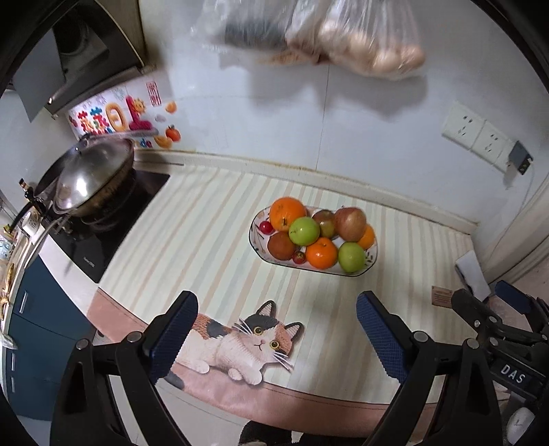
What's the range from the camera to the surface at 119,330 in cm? 32.8 cm
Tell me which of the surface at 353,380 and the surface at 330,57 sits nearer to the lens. the surface at 330,57
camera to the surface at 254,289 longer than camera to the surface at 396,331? yes
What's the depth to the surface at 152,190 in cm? 55.9 cm
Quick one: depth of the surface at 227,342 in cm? 33.6 cm
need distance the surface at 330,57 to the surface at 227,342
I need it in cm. 51.2 cm
